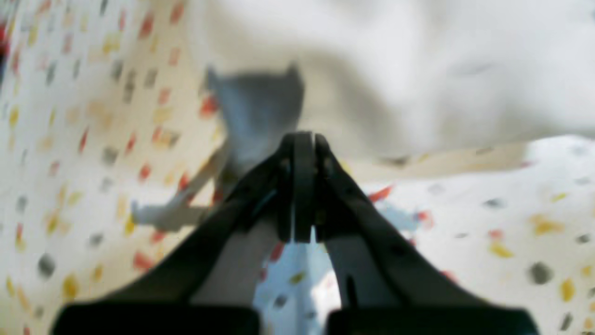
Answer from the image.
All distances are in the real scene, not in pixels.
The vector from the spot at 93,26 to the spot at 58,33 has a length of 2.8 cm.
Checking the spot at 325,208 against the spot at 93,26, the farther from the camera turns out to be the spot at 93,26.
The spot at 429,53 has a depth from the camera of 16.7 cm.
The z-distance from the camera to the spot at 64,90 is 17.9 cm.
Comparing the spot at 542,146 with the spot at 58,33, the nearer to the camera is the spot at 542,146.
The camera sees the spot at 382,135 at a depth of 16.4 cm.
